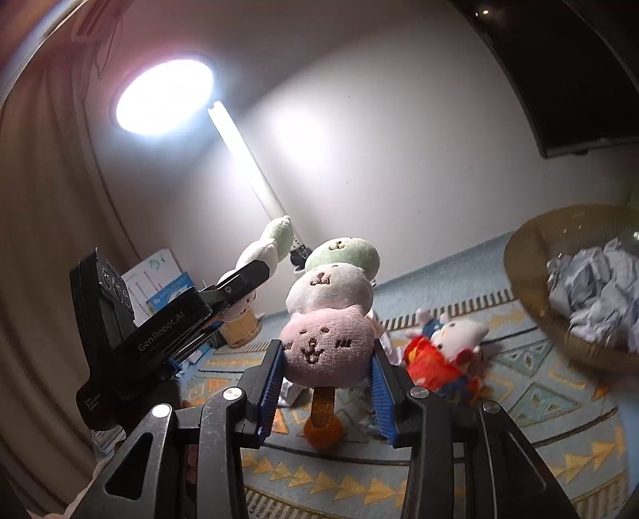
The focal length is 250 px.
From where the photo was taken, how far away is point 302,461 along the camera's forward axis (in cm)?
21.0

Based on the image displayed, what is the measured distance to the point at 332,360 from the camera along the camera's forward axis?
10.6cm

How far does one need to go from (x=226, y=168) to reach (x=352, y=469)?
0.524 m

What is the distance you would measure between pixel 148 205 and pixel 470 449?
823 millimetres

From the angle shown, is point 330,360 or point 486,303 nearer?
point 330,360

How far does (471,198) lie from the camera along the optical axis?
304mm

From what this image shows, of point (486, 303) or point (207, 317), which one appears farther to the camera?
point (486, 303)

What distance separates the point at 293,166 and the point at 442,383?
0.381m

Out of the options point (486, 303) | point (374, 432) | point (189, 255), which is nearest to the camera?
point (374, 432)

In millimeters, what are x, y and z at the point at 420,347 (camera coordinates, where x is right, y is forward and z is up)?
(96, 223, -63)

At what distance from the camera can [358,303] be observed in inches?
5.16

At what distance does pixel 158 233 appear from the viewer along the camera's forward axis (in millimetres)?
619

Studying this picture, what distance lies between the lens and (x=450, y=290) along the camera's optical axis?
345mm

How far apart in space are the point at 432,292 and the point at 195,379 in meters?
0.554

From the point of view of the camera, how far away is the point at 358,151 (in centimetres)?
33.7

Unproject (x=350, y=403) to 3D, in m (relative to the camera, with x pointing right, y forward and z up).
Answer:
(0.032, 0.259, -0.138)

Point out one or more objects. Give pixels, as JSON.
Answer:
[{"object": "woven basket", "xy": [530, 311]}, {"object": "patterned cloth", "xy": [539, 403]}]

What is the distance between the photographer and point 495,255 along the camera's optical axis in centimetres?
31.3
